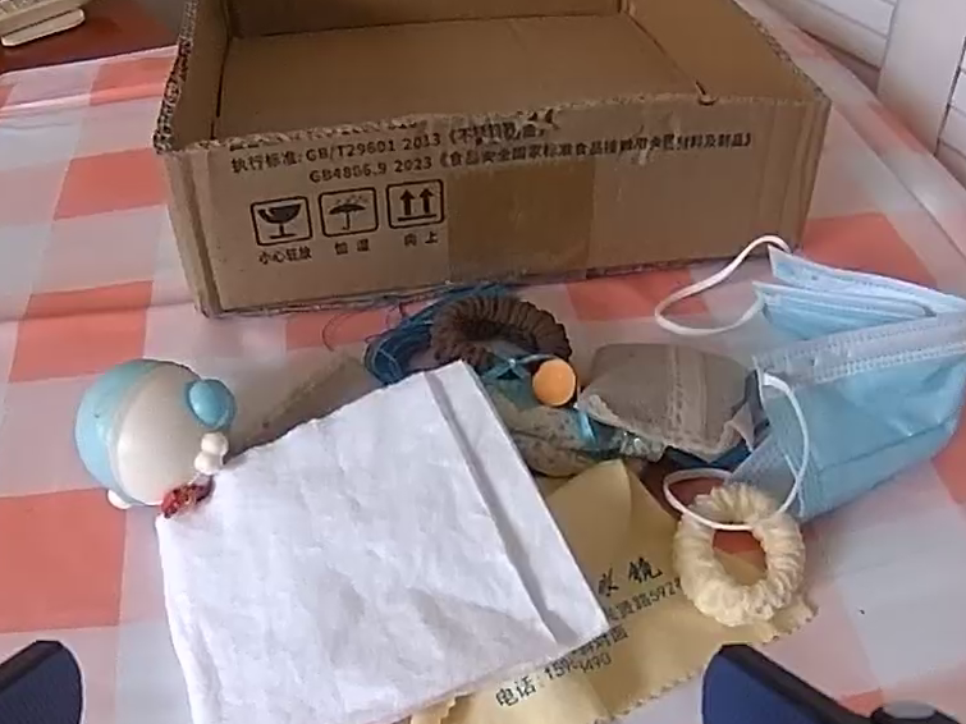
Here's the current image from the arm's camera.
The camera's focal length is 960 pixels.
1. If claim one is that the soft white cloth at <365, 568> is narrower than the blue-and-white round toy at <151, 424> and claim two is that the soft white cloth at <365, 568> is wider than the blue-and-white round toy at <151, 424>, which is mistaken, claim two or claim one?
claim one
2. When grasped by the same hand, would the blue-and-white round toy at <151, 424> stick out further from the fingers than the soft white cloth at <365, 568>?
no
